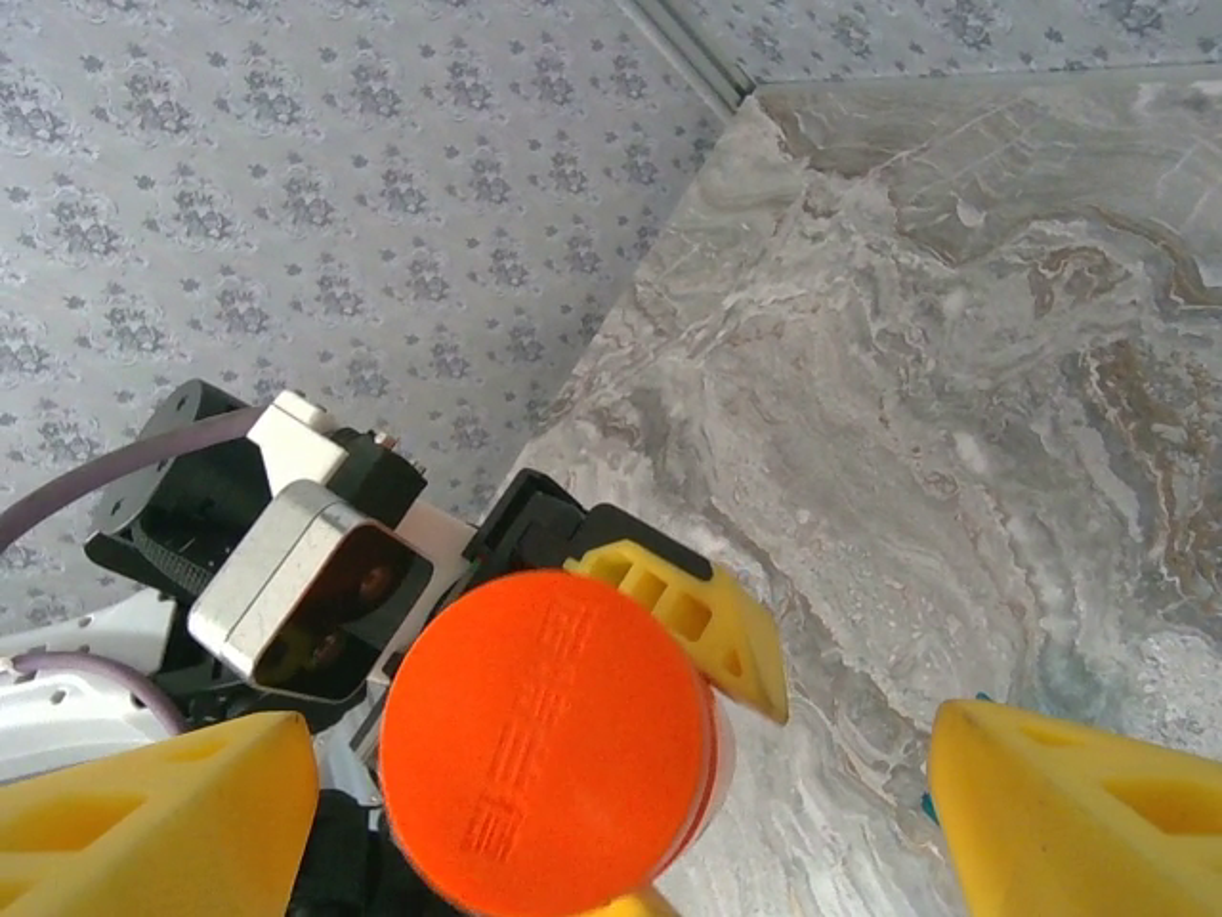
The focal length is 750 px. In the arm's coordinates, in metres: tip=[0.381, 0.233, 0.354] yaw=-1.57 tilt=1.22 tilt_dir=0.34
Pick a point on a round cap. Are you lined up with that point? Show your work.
Round cap: at (548, 736)
Spot straight below the gripper: (695, 765)
Gap right in the image: about -0.017 m
Gap up in the image: about 0.005 m
Image right, in the arm's axes = (cos(yaw), sin(yaw)) = (cos(-1.57), sin(-1.57)) = (0.001, -1.000)
Image up, in the arm's axes = (-sin(yaw), cos(yaw)) = (1.000, 0.001)
Move = gap right * image right + gap up * image up = -0.017 * (0.001, -1.000) + 0.005 * (1.000, 0.001) = (0.005, 0.017) m
Target = tip + move = (0.381, 0.233) + (0.005, 0.017) = (0.386, 0.250) m
Length of the move = sqrt(0.005^2 + 0.017^2) = 0.018 m
Lined up (within 0.02 m)? 0.018 < 0.02, so yes
